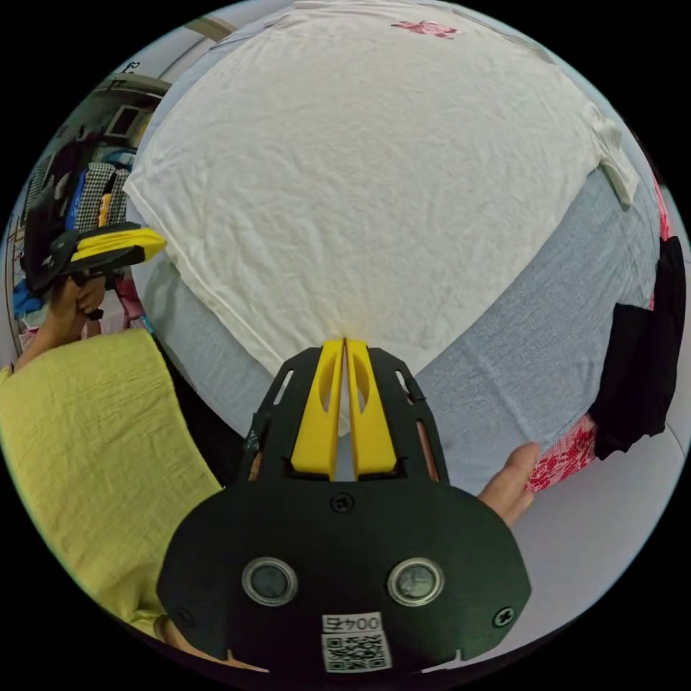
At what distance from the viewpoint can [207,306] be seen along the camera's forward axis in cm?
24.6

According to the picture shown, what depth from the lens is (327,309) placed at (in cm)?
21.9

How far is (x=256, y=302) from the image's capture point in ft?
0.760

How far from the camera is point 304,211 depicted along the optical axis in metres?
0.183

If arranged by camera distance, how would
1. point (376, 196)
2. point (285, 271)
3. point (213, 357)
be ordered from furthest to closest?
point (213, 357) → point (285, 271) → point (376, 196)

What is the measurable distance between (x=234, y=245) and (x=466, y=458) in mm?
458

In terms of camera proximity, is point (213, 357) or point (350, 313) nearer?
point (350, 313)

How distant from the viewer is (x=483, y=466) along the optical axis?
26.2 cm

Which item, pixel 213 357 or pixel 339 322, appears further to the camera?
pixel 213 357

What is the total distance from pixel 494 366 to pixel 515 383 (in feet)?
0.153

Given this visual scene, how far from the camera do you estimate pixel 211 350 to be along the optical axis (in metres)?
0.281

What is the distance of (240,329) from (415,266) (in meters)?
0.230

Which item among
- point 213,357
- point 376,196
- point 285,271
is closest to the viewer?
point 376,196

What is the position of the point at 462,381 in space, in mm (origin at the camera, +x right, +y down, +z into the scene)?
(142, 38, 219)

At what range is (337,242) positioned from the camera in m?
0.191

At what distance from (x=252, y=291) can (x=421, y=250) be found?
0.201 m

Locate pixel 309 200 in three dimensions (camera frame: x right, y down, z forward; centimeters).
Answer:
(-3.9, -16.1, 17.8)

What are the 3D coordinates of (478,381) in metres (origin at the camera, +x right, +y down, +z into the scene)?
(0.164, 0.038, 0.215)

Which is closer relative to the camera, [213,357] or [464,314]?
[464,314]

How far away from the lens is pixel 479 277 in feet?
0.566

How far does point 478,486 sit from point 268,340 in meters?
0.453

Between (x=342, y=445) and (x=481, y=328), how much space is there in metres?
0.248

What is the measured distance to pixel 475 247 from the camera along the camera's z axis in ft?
0.535
